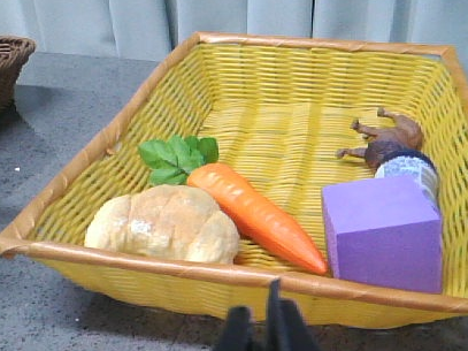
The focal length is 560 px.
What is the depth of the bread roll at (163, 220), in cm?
36.5
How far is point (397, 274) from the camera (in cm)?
33.4
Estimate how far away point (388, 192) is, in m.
0.356
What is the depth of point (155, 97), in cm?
52.5
